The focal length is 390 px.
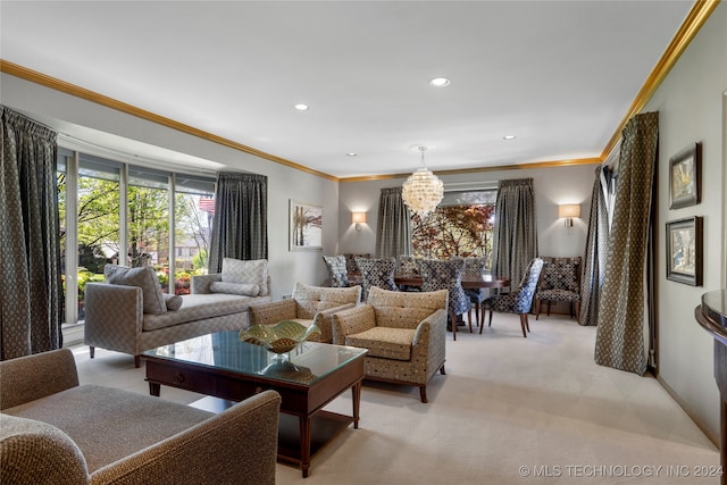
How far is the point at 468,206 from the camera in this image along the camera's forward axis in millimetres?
7402

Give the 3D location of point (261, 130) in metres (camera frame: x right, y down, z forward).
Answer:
(-1.25, -1.38, 4.78)

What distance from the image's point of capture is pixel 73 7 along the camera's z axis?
7.71 ft

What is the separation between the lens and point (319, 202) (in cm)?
745

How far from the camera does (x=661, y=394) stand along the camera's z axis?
2971mm

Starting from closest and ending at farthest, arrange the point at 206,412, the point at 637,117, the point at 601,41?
the point at 206,412, the point at 601,41, the point at 637,117

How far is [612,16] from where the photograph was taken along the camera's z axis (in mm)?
2422

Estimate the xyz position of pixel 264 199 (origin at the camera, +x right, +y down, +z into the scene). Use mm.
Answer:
(-1539, -668, 6012)

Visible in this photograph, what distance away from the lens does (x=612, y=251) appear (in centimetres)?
362

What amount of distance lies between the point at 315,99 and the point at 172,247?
3.27 meters

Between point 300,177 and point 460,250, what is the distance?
332cm

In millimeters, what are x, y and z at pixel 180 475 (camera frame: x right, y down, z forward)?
(-504, 640, 1067)

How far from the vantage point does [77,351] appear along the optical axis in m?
4.15

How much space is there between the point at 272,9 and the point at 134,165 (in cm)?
382

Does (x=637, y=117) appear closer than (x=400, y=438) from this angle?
No

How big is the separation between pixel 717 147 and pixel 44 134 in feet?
17.0

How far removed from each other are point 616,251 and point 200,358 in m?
3.60

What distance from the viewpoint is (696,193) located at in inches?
96.3

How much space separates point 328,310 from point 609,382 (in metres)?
2.43

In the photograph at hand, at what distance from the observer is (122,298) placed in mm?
3582

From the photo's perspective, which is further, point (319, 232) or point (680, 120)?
point (319, 232)

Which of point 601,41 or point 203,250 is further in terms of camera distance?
point 203,250

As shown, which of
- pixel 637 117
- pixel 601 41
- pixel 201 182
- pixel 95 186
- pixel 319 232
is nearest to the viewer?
pixel 601 41
